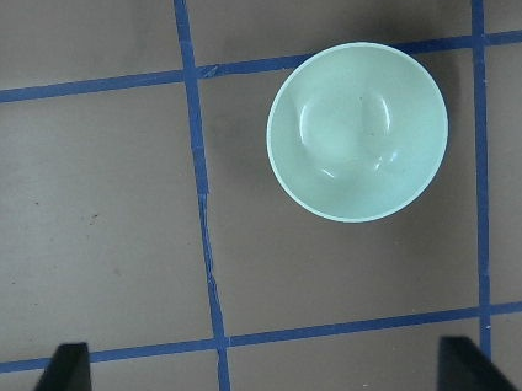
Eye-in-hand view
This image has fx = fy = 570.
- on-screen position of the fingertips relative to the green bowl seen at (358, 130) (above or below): Below.
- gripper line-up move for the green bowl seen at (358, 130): Right 0.10 meters and up 0.04 meters.
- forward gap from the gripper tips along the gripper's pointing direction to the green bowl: 0.32 meters.
